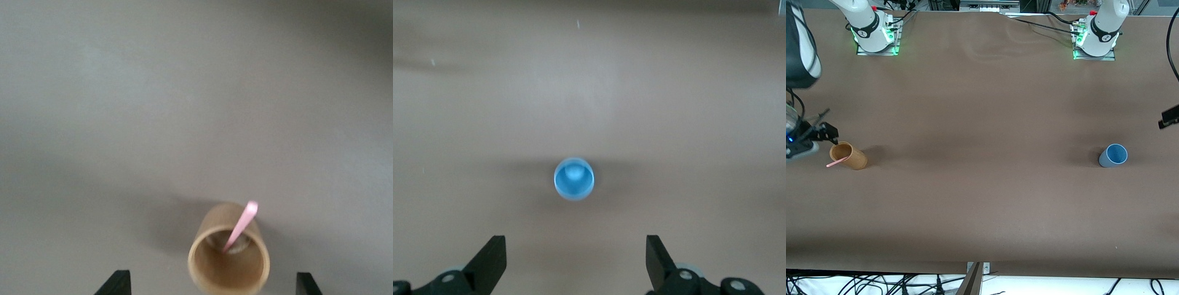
Prompt: Does the TCP fall short of the chopstick at (241, 226) after 0.2 meters along its heading? Answer yes or no.
Response: No

Prompt: left or right to line up w/ the chopstick at (241, 226)?
Response: Right

